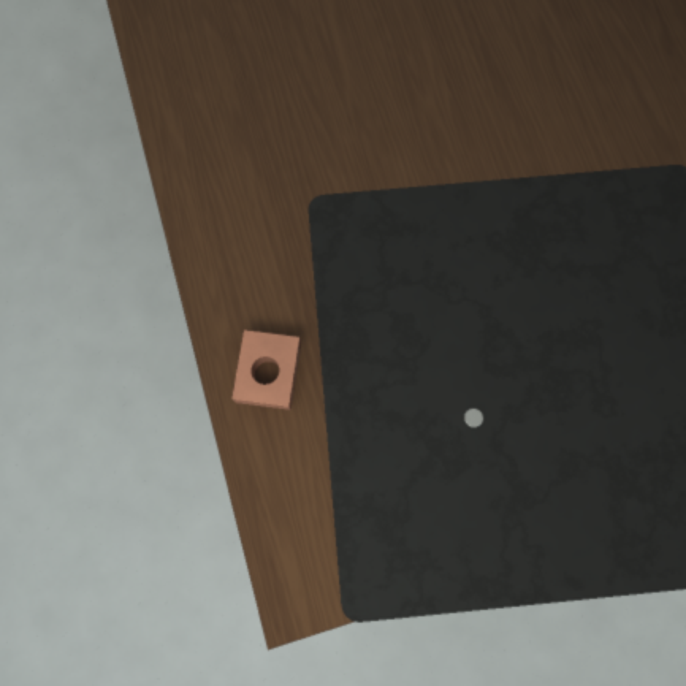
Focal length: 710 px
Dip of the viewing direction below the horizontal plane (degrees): 78°
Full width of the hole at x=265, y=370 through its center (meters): 0.029 m
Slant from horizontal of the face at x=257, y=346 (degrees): 0°
